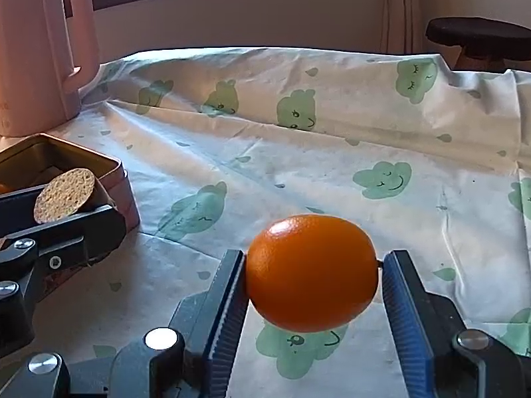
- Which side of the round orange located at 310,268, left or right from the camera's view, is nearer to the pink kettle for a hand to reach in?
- left
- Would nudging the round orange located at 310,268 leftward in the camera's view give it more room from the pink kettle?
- no
